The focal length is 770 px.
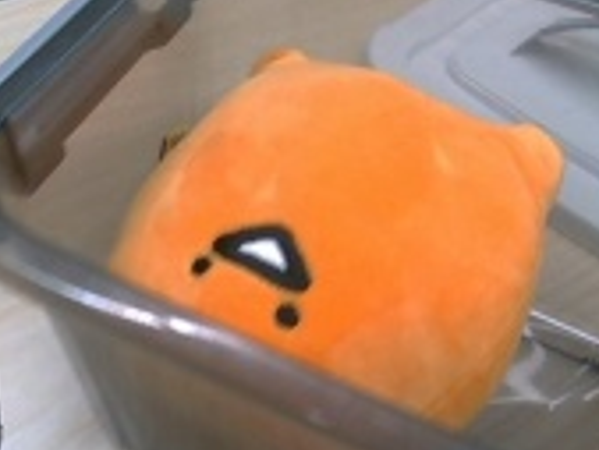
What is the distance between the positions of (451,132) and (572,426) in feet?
0.433

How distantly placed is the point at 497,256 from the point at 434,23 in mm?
89

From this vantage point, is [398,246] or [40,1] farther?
[40,1]

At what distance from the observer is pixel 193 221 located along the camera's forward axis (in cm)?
20.9

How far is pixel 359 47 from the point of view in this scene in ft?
0.924

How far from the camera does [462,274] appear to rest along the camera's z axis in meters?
0.211

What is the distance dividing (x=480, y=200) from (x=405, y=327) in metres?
0.046

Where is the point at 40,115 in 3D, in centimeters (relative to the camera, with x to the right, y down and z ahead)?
(-6.7, -2.8, 19.7)

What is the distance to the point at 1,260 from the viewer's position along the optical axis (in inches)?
6.28

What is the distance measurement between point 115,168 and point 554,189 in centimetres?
13.5

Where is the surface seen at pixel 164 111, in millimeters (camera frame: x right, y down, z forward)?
(-46, -38, 260)

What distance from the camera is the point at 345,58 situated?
11.26 inches

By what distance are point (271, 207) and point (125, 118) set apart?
0.203 ft

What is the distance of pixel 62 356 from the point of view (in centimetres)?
28.7

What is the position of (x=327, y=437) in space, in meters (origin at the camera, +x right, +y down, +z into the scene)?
(0.005, 0.043, 0.152)

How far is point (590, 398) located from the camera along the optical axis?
0.299 m

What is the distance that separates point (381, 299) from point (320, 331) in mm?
19

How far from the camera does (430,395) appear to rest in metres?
0.204

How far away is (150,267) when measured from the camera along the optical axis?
205mm
